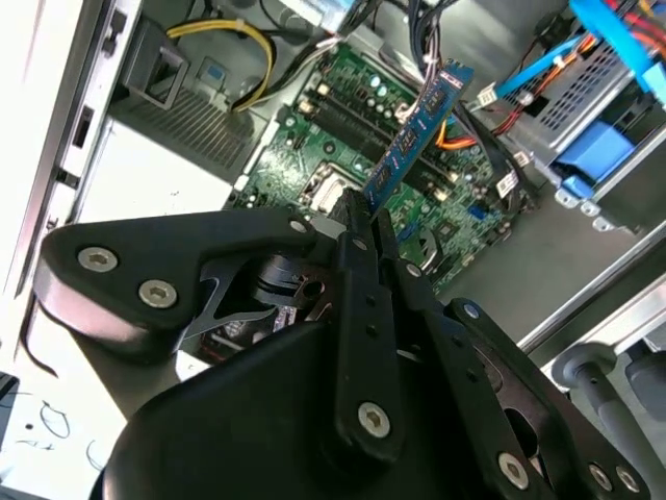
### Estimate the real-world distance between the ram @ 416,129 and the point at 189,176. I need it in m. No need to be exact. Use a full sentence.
The distance of the ram @ 416,129 from the point at 189,176 is about 0.15 meters.

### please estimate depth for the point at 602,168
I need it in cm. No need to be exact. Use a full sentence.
The point at 602,168 sits 24 centimeters from the camera.

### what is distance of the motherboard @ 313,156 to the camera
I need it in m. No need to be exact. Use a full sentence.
The depth of the motherboard @ 313,156 is 0.39 meters.

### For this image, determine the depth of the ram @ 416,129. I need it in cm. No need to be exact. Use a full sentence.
The ram @ 416,129 sits 15 centimeters from the camera.

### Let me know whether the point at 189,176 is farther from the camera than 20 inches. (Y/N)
N

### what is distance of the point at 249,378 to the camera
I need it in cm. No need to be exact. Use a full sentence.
The camera sees the point at 249,378 at a depth of 7 centimeters.

